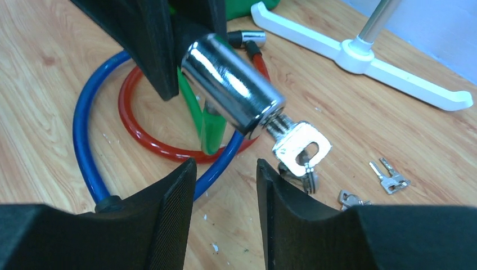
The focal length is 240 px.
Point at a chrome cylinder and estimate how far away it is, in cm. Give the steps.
Position in the image: (244, 97)
Edges: (190, 45), (267, 120)
Span in the image = sqrt((267 - 190)**2 + (120 - 45)**2) = 107 px
Actual span ~ 4.0 cm
Distance from the camera = focal length * actual span / span in the image = 240 * 4.0 / 107 = 9.0 cm
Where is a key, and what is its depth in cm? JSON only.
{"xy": [395, 183], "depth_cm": 27.3}
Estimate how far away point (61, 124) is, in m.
0.23
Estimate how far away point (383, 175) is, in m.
0.28
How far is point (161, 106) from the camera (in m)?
0.27
